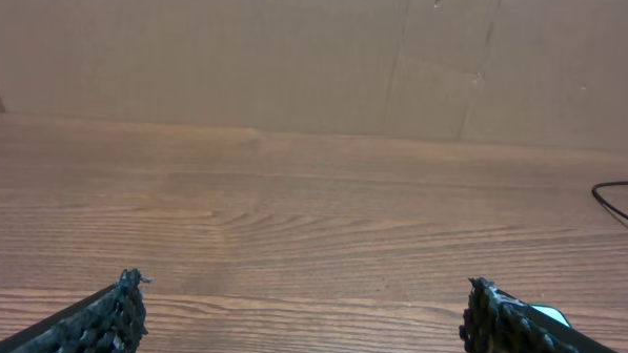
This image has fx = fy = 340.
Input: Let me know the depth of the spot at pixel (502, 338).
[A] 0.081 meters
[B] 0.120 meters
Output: A
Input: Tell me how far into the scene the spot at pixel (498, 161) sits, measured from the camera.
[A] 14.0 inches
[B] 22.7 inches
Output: B
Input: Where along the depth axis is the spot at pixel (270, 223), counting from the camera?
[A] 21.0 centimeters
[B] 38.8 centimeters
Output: B
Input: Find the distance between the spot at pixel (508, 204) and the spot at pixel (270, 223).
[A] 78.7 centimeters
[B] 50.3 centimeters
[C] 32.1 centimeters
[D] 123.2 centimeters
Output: C
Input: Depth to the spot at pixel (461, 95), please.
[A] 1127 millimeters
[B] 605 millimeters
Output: B
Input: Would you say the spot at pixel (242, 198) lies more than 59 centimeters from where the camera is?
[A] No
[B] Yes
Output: A
